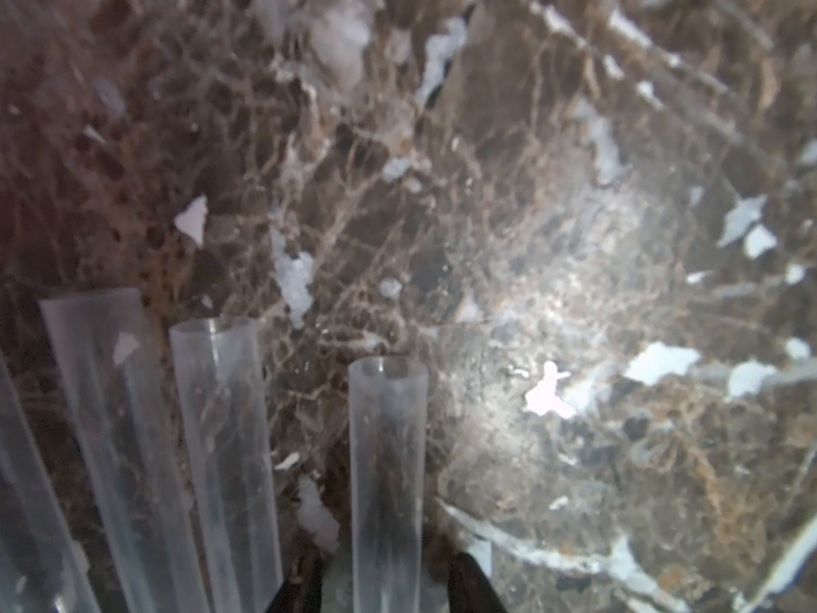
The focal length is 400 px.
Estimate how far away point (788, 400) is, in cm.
8.8
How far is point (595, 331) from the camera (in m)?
0.083
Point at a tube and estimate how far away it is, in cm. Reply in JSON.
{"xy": [386, 379], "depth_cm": 8.3}
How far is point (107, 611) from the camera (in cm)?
9.8
